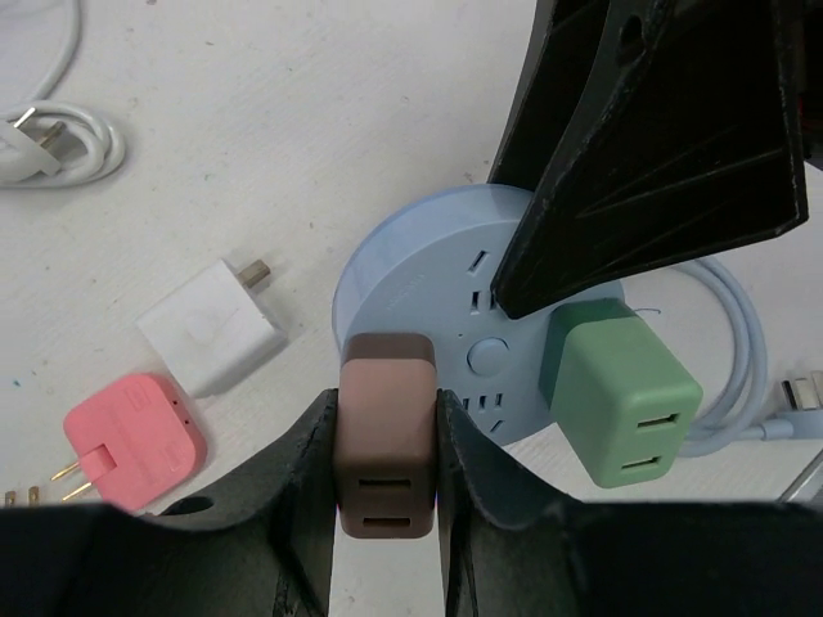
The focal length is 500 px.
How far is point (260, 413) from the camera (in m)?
0.285
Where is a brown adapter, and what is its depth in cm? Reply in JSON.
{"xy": [387, 399], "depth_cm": 12.6}
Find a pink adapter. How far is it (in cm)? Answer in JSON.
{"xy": [138, 444], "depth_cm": 26.3}
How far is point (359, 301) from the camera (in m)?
0.147
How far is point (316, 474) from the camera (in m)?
0.090
